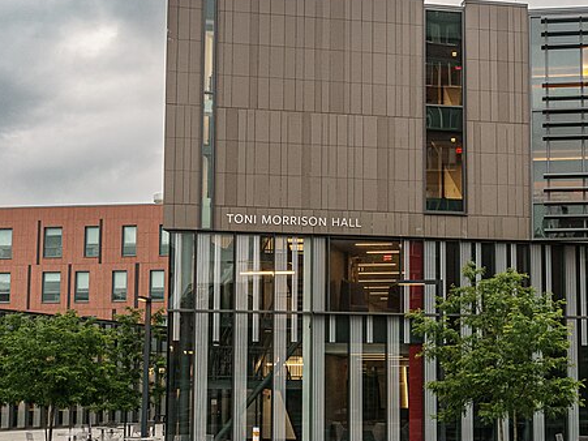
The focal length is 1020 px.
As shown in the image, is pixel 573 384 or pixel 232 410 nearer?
pixel 573 384

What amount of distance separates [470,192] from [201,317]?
39.3 feet

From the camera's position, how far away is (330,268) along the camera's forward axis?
40686mm

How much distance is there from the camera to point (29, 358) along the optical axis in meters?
37.3

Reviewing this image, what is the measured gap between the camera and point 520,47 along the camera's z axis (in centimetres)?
4248

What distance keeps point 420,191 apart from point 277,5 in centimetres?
944

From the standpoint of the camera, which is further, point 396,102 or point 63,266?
point 63,266

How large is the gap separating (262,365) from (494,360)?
564 inches

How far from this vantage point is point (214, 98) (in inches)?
1599

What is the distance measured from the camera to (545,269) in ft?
136

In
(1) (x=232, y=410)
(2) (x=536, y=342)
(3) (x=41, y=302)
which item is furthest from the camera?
(3) (x=41, y=302)

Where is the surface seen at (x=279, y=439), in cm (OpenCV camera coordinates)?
(-56, 850, 3955)

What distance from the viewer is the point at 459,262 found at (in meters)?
41.3

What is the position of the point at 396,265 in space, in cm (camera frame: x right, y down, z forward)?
(418, 182, 4105)

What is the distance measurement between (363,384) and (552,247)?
9.82 metres

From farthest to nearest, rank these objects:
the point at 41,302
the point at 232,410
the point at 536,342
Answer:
1. the point at 41,302
2. the point at 232,410
3. the point at 536,342

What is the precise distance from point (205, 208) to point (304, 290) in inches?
199

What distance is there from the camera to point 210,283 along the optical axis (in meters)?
39.9

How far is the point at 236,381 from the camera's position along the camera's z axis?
39252mm

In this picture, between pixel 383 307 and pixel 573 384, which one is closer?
pixel 573 384

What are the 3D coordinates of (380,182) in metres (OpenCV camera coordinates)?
(3.48, -1.56, 41.00)

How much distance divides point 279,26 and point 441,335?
17372 mm

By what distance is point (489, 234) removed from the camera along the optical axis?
41307 mm
